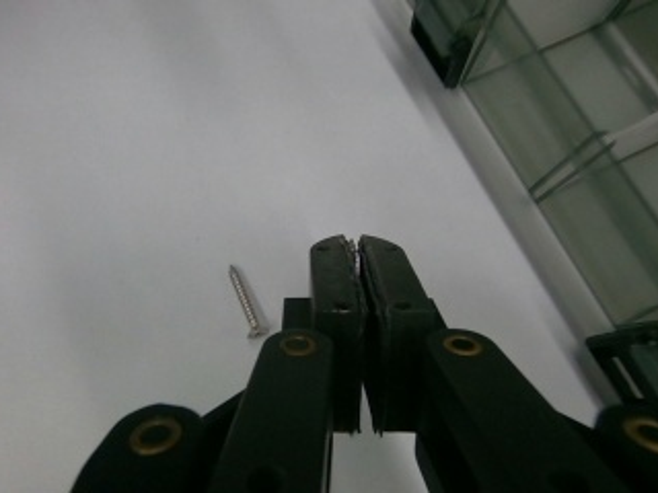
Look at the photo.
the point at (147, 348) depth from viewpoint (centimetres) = 13.6
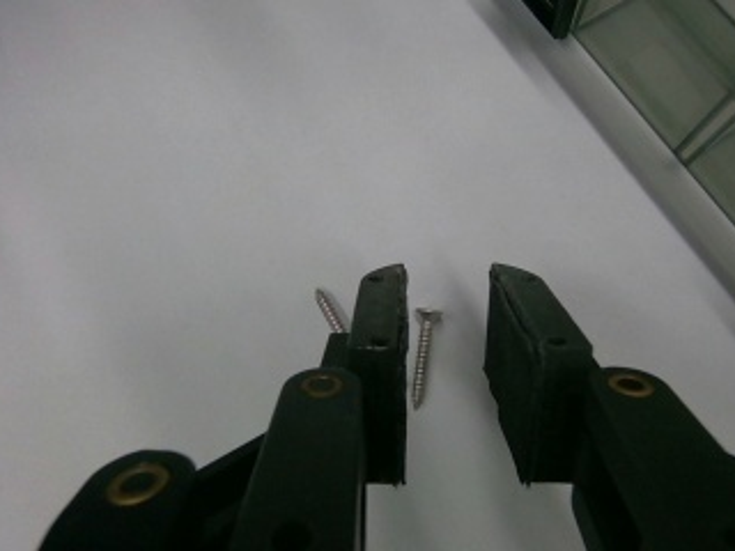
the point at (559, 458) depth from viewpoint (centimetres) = 7.5
